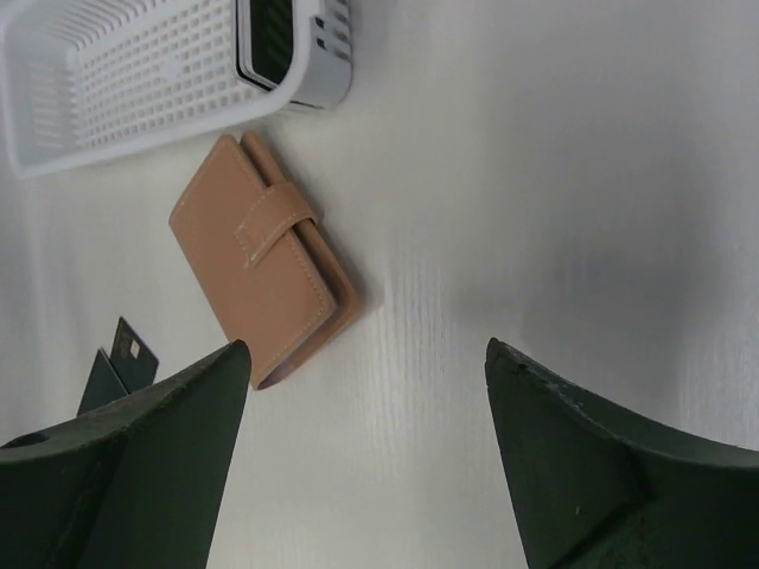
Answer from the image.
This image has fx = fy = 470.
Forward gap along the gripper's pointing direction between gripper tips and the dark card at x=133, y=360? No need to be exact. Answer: 9 centimetres or so.
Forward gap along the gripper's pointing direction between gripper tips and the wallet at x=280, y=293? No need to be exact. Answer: 5 centimetres or so.
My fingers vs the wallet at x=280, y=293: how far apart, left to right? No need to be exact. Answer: Close to 4 centimetres left.
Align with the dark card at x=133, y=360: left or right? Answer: For the dark card at x=133, y=360, it's left.
